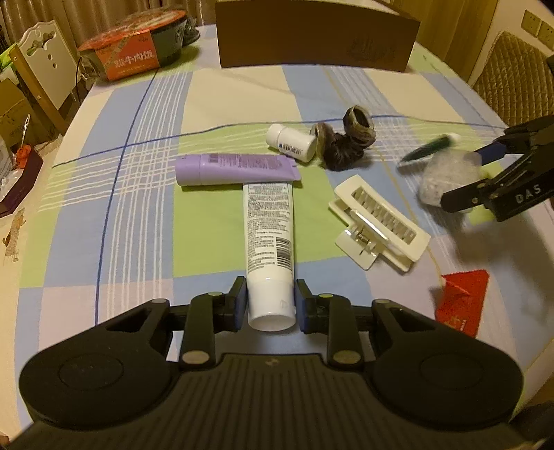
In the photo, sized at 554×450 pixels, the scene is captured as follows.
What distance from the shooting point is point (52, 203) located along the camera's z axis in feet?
0.734

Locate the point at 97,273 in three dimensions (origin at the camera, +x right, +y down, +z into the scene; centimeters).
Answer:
(-15.2, 4.6, 18.5)

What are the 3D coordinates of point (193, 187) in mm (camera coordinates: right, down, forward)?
(-73, -31, 233)

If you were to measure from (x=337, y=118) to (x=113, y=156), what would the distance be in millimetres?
277

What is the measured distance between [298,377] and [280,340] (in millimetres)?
119

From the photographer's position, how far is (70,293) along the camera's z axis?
6.80 inches

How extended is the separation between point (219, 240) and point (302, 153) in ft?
0.365

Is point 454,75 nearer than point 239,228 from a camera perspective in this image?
No

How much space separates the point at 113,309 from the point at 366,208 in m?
0.222

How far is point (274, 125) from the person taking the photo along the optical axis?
24.8cm

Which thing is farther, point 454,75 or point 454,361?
point 454,75

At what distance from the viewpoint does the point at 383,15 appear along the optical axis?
0.285 m

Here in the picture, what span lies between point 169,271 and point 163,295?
20 millimetres

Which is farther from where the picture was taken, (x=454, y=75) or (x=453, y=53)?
(x=453, y=53)

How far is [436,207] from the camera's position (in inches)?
8.84

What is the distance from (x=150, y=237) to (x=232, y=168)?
0.303 feet

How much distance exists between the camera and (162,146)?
0.872 feet

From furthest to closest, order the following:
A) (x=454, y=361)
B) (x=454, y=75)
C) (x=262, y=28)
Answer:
(x=454, y=75), (x=262, y=28), (x=454, y=361)

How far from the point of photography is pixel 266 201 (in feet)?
0.671

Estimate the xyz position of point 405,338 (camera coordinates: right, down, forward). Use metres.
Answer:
(0.040, 0.035, 0.063)

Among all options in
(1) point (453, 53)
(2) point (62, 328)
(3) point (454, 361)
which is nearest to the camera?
(3) point (454, 361)

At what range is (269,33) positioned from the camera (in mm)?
316

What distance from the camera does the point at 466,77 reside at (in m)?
0.737
